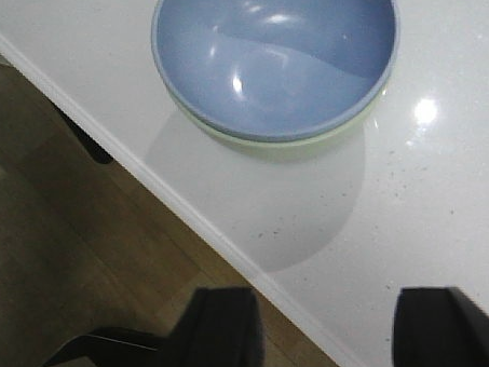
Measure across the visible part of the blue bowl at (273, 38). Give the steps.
Real size: about 13.0 cm
Edges: (152, 40), (395, 40)
Size in the image = 395 - 152 = 243 px
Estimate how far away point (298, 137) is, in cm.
27.3
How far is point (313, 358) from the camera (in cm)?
104.3
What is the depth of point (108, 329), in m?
1.08
